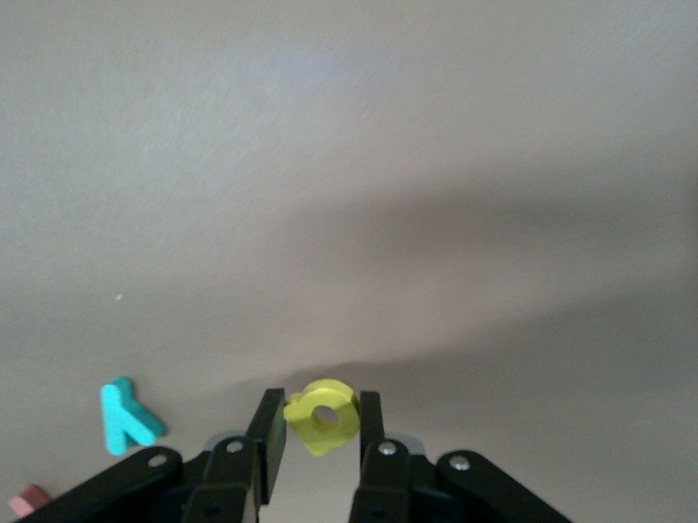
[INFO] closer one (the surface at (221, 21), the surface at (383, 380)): surface at (221, 21)
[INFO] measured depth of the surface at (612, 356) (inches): 6.7
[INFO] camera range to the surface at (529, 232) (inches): 6.4
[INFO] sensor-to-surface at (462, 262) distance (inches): 6.6
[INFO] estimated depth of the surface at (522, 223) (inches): 6.4
